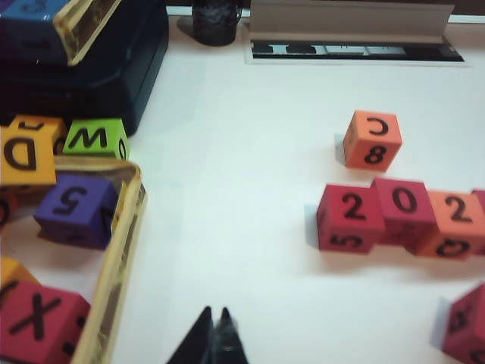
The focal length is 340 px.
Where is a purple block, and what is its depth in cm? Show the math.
Pixel: (74, 214)
Edges: (68, 244), (81, 176)
Span in the image = √((81 - 68)² + (244 - 176)²) = 69 px
Physical span ≈ 6.7 cm
Distance from the camera = focal length × physical span / span in the image = 340 × 6.7 / 69 = 33.0 cm
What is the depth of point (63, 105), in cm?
37.5
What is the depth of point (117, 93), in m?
0.388
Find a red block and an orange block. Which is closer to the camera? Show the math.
Red block: at (349, 215), depth ≈ 32.4 cm
Orange block: at (373, 140), depth ≈ 39.4 cm
Comparison: 32.4 < 39.4
Closer to the camera: red block
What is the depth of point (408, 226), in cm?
33.4
